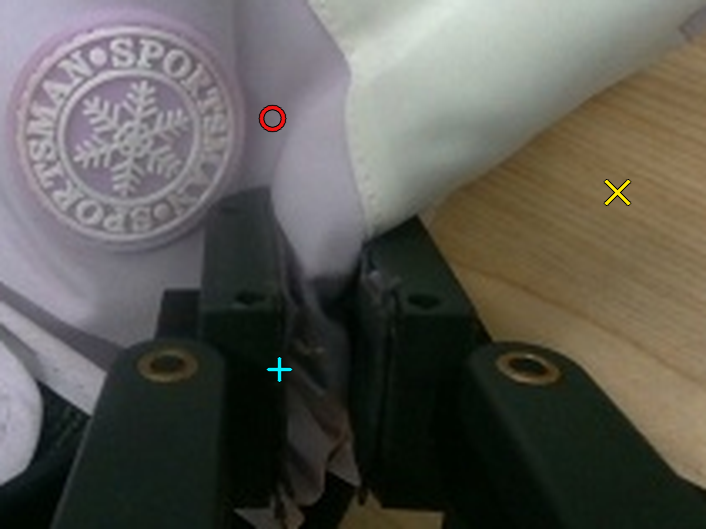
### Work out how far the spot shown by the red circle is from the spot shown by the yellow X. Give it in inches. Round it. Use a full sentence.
distance from the spot shown by the red circle to the spot shown by the yellow X is roughly 4 inches

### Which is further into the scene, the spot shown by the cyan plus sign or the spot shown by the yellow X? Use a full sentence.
Between the spot shown by the cyan plus sign and the spot shown by the yellow X, the one lying at greater depth is the spot shown by the yellow X.

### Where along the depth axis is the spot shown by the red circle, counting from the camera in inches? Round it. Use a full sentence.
The range from the camera to the spot shown by the red circle is 4 inches.

